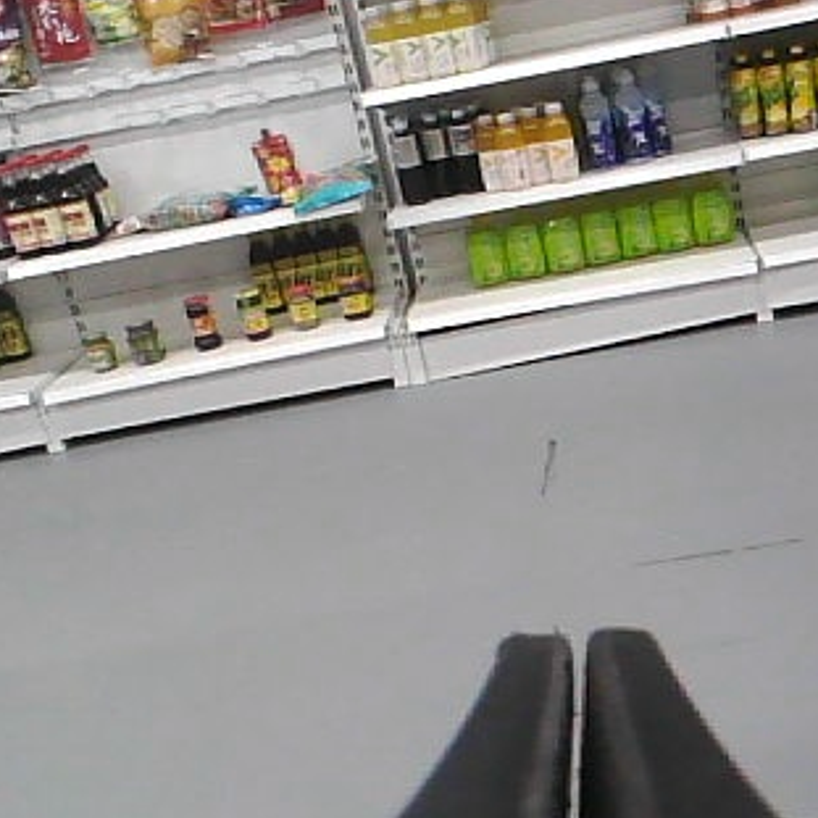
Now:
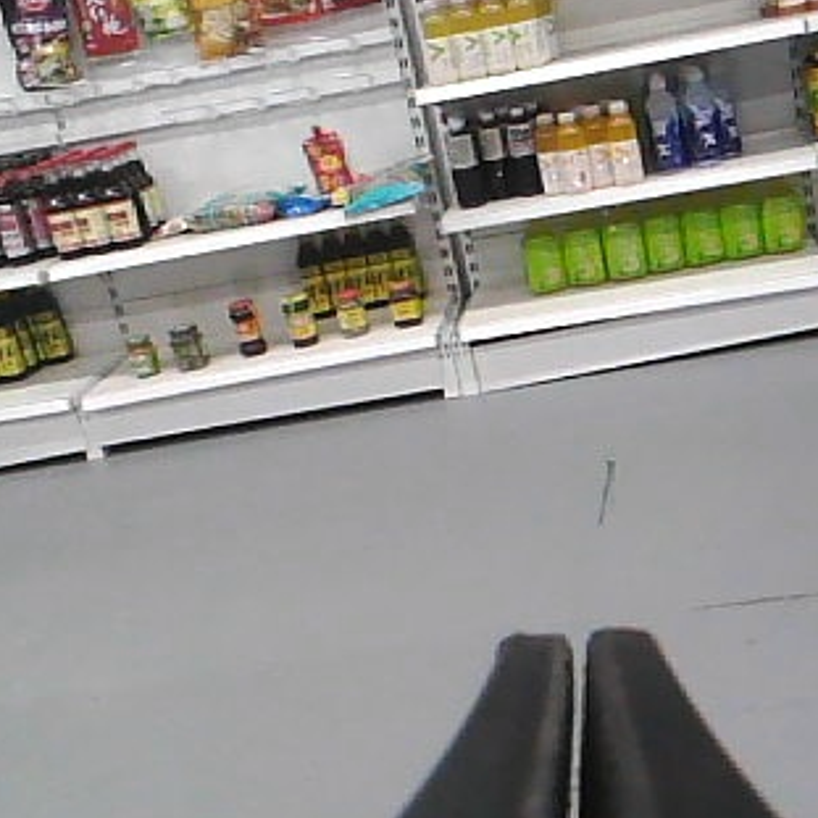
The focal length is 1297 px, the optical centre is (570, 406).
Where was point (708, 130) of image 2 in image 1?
[639, 129]
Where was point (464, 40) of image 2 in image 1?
[406, 46]
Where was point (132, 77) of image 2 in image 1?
[85, 83]
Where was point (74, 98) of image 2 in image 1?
[29, 104]
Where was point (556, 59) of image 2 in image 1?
[494, 63]
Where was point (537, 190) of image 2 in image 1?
[479, 188]
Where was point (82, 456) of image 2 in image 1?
[43, 449]
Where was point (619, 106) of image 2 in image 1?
[555, 107]
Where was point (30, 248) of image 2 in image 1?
out of view
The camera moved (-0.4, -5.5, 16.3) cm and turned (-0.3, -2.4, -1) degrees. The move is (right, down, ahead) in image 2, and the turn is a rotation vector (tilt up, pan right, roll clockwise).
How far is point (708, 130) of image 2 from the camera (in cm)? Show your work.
In image 1: (639, 129)
Lens distortion: small
Corrected for the turn = (639, 129) rotated by (0.3, 2.4, 1) degrees = (699, 123)
Disparity in x = 699 - 708 = -9 px, too small to triangulate
Depth ≈ 299.6 cm
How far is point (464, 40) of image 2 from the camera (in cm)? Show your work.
In image 1: (406, 46)
Lens distortion: small
Corrected for the turn = (406, 46) rotated by (0.3, 2.4, 1) degrees = (467, 38)
Disparity in x = 467 - 464 = 3 px, too small to triangulate
Depth ≈ 292.3 cm
